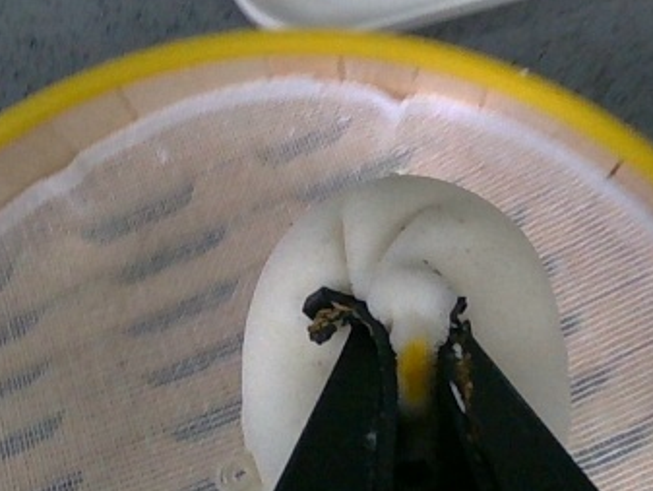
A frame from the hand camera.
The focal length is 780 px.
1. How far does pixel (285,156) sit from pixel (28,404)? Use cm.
9 centimetres.
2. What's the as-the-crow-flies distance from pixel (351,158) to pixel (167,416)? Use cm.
8 centimetres.
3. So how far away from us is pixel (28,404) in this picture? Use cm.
19 centimetres.
